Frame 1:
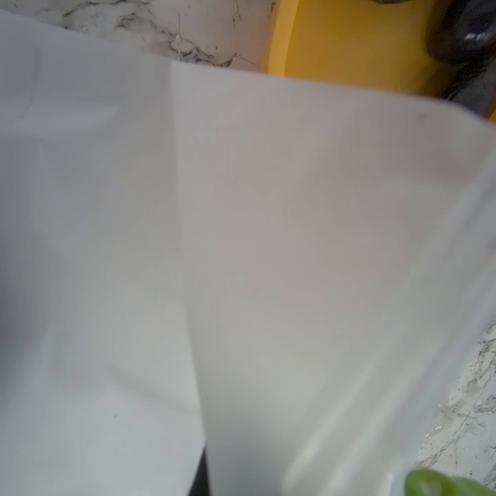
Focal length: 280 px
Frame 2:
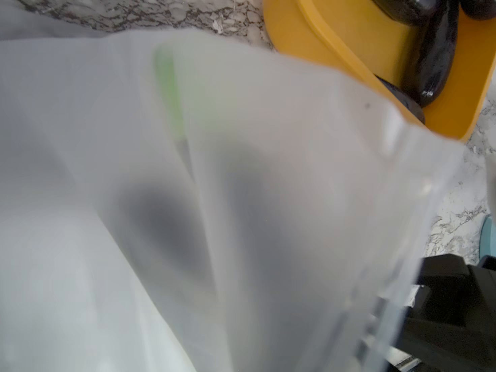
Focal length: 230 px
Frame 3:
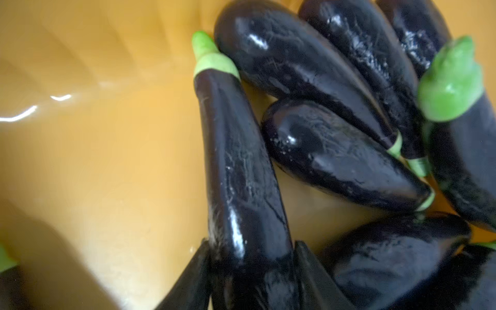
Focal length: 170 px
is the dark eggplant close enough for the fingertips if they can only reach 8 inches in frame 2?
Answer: Nope
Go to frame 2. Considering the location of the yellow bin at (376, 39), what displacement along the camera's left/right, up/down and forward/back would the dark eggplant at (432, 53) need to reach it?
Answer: Left by 2.2 inches, up by 0.8 inches, forward by 0.4 inches
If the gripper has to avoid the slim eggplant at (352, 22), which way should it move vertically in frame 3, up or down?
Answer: Down
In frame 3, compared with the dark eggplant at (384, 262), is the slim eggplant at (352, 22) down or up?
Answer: Up
